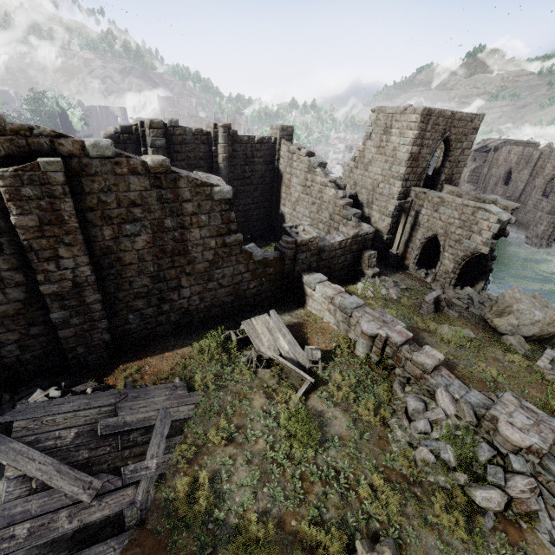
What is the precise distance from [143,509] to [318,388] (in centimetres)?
559

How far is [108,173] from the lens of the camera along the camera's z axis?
7.85m

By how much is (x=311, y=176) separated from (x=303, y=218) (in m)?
2.97

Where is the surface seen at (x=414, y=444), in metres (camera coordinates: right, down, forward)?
(3.71, 4.54, 7.54)

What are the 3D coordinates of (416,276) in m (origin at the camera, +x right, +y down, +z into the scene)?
(9.79, -0.09, 19.52)

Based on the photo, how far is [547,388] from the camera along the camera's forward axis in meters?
9.52

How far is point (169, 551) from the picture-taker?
5.48 m

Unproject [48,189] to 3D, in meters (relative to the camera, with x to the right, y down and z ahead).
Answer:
(-5.73, -2.21, 6.96)

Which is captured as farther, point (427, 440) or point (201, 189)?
point (201, 189)

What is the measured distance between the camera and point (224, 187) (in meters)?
9.91

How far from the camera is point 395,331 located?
33.2 feet

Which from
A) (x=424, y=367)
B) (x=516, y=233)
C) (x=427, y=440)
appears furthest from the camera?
(x=516, y=233)

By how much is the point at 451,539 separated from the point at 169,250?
35.0ft

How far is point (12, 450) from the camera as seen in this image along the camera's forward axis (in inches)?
226

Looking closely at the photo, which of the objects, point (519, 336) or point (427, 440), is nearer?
point (427, 440)

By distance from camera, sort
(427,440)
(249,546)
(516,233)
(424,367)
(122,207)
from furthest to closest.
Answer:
(516,233), (424,367), (122,207), (427,440), (249,546)

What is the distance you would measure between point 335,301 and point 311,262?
2727 millimetres

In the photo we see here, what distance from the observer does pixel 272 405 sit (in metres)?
8.66

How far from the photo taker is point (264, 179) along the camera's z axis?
2131cm

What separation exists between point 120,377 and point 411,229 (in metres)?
18.9

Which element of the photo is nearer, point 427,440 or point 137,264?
point 427,440

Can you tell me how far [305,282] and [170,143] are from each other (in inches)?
468

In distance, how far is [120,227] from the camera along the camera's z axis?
864 cm
